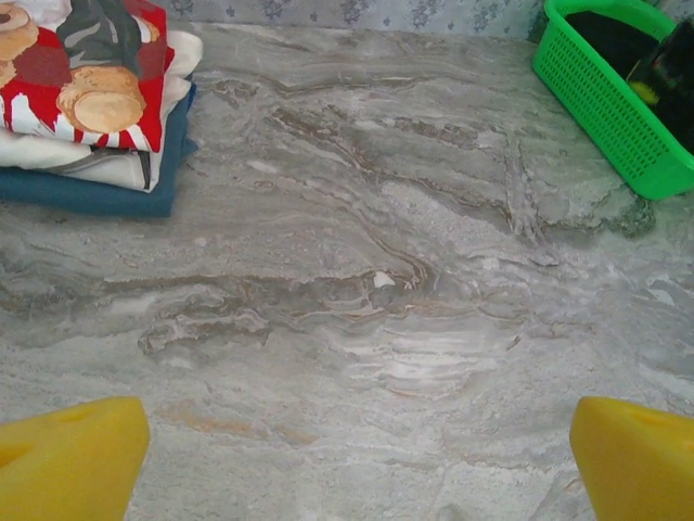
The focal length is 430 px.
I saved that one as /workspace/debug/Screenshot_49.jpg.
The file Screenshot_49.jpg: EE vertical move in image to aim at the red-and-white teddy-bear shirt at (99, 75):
Up.
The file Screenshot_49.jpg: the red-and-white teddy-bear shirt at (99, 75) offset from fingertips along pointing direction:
29.8 centimetres.
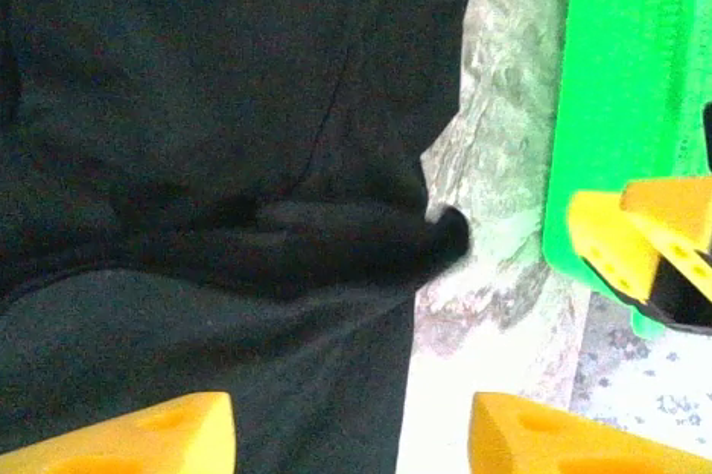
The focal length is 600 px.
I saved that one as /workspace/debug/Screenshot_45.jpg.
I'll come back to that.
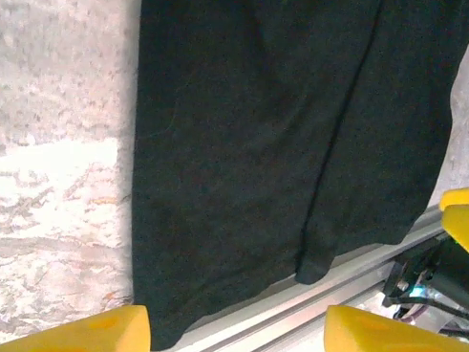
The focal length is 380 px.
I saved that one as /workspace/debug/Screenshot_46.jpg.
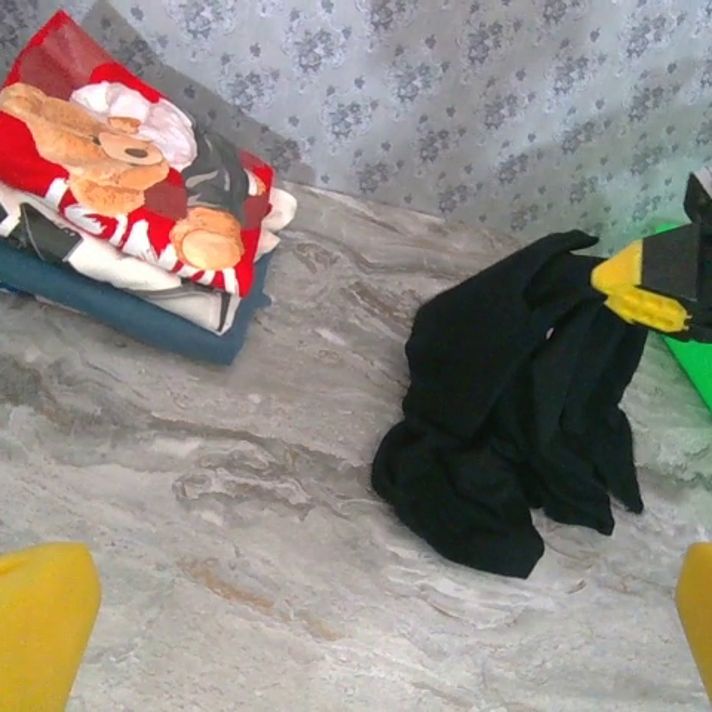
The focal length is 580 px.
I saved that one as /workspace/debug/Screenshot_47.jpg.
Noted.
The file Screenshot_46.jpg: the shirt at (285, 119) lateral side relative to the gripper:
Right.
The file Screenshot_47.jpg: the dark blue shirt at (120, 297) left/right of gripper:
Left.
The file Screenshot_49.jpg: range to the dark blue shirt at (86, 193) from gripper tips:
35.1 centimetres.
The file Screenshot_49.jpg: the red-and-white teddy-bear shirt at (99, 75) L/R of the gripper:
Left.
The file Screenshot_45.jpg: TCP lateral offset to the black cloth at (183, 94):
Left 5.9 centimetres.
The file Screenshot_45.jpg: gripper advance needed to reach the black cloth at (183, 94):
13.7 centimetres.
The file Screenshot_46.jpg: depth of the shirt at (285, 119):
17.7 centimetres.
